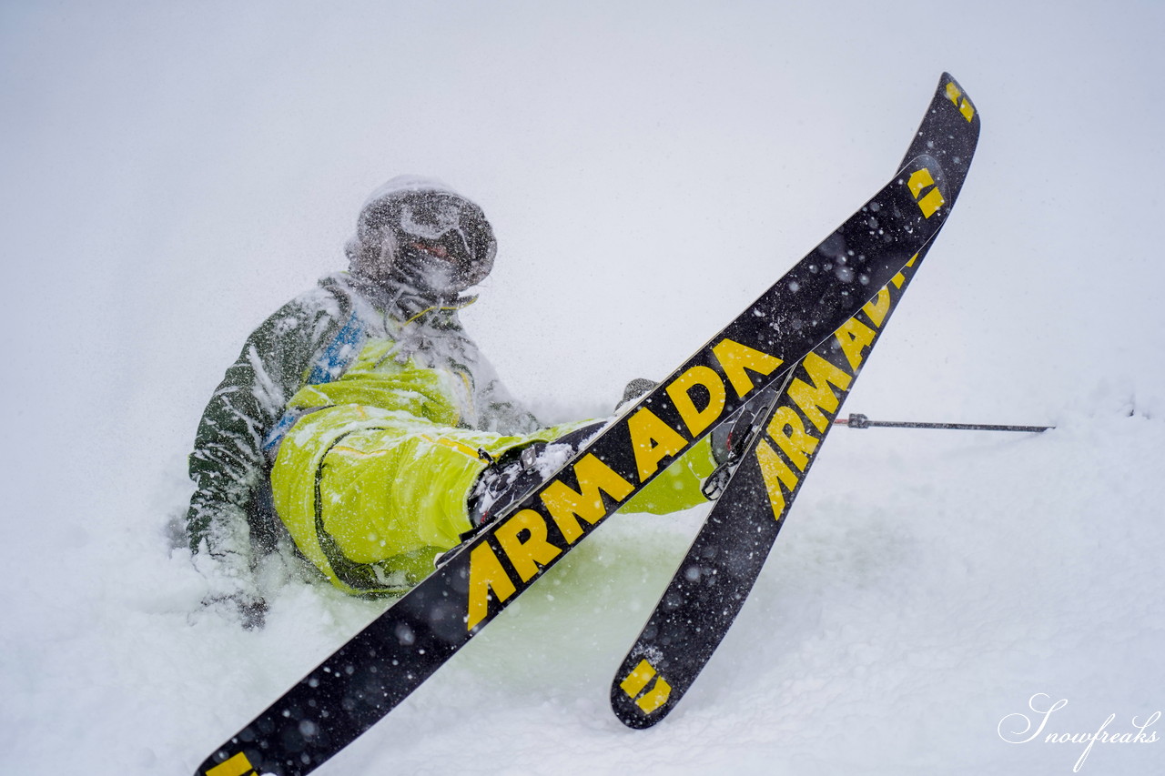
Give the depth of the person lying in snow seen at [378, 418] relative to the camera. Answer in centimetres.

roughly 122.1 centimetres

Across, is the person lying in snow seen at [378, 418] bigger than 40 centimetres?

yep

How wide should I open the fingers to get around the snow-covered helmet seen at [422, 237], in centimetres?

roughly 24.6 centimetres

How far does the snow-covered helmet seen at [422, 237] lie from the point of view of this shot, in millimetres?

roughly 1589 millimetres

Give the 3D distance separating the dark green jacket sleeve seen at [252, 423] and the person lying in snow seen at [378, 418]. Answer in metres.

roughly 0.286 metres

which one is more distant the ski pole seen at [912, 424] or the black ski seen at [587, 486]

the ski pole

